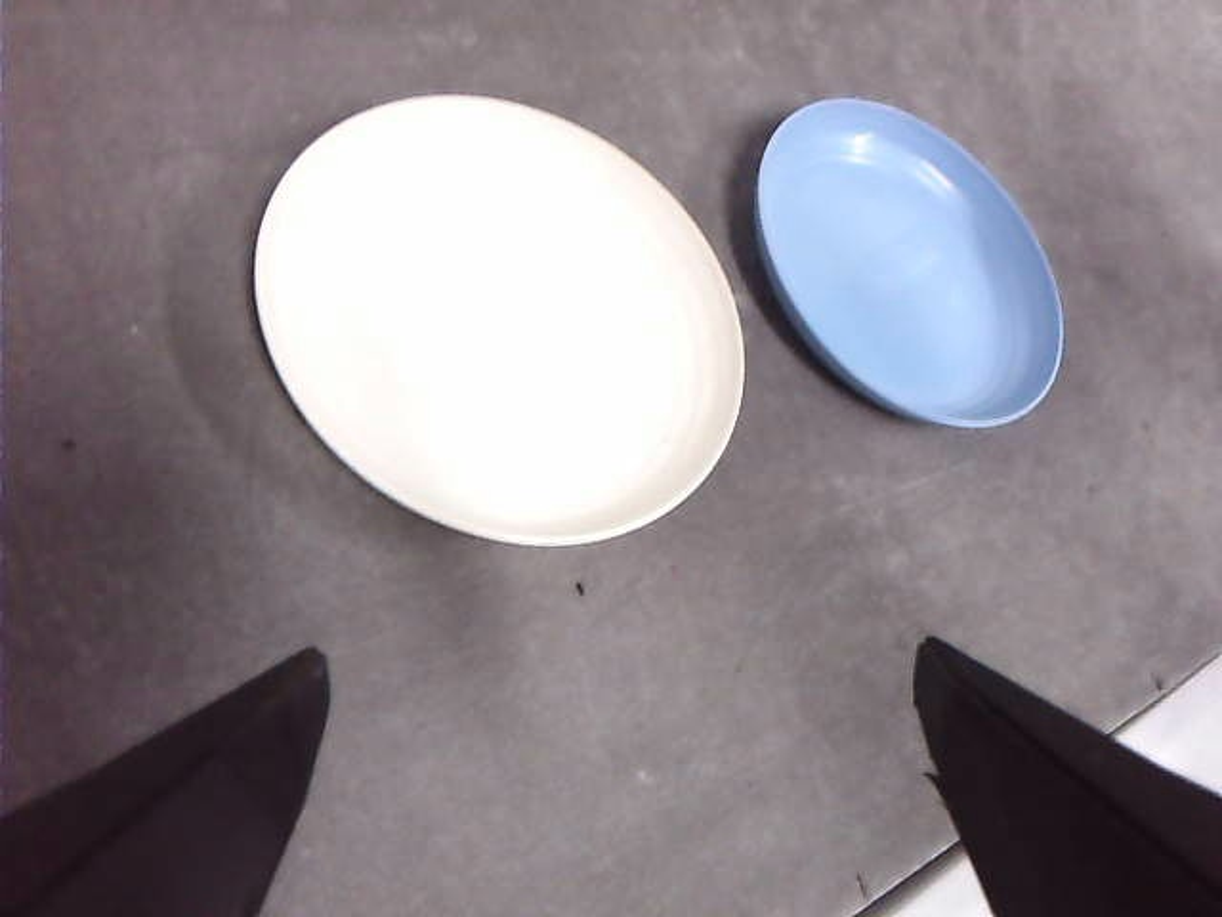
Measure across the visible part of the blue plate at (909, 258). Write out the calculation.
True size ≈ 20.0 cm
Edge pixels: (772, 135), (1040, 402)
Apparent size = sqrt((1040 - 772)^2 + (402 - 135)^2) = 378 px
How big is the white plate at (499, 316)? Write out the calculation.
True size ≈ 20.2 cm
Edge pixels: (298, 159), (702, 483)
Apparent size = sqrt((702 - 298)^2 + (483 - 159)^2) = 518 px
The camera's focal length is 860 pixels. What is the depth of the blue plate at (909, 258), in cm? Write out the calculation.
Distance from the camera = focal length * true size / apparent size = 860 * 20.0 / 378 = 45.5 cm
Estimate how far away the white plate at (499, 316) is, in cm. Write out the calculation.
Distance from the camera = focal length * true size / apparent size = 860 * 20.2 / 518 = 33.5 cm
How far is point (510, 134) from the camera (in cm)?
39.1
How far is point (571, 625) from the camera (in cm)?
33.4
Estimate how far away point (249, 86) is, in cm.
36.7
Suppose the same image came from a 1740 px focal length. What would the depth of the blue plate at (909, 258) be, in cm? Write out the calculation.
Distance from the camera = focal length * true size / apparent size = 1740 * 20.0 / 378 = 92.1 cm
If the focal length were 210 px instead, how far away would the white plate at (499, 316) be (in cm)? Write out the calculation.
Distance from the camera = focal length * true size / apparent size = 210 * 20.2 / 518 = 8.2 cm
